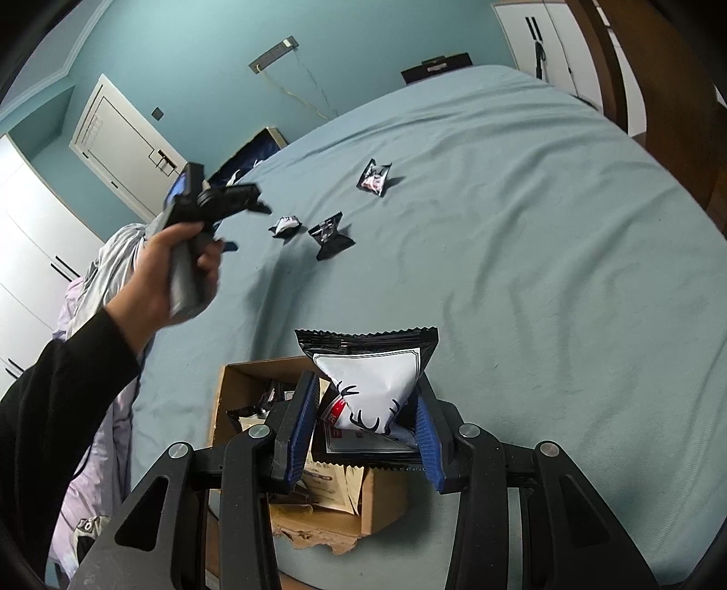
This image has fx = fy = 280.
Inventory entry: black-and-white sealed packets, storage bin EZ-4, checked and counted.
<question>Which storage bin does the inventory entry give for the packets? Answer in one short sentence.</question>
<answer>The packets are listed in storage bin EZ-4.</answer>
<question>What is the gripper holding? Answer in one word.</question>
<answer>Packet</answer>
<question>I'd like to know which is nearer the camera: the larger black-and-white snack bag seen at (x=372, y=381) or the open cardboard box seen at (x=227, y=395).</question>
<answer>The larger black-and-white snack bag.</answer>
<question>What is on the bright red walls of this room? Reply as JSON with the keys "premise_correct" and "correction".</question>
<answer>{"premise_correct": false, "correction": "The walls are blue-green, not bright red."}</answer>
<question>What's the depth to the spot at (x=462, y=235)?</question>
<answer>It's 29.2 centimetres away.</answer>
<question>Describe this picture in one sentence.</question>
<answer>In a bedroom with blue-green walls, a gripper holds a black-and-white packet above a bed with an open cardboard box and more small packets on it, while a person's hand holds up another gripping device on the left.</answer>
